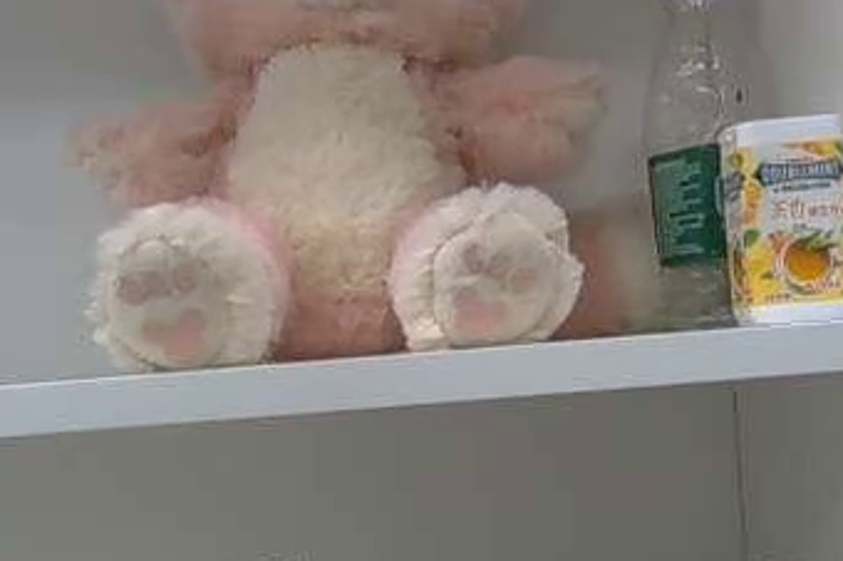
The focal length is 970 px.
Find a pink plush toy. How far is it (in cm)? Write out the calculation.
Position in the image: (340, 204)
Edges: (141, 113), (593, 73)
Size in pixels = sqrt((593 - 141)^2 + (113 - 73)^2) = 454 px
Real size ≈ 21.3 cm
Depth = focal length * real size / size in pixels = 970 * 21.3 / 454 = 45.5 cm
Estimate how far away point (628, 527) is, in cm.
58.1
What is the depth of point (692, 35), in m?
0.465
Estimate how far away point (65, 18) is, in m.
0.568
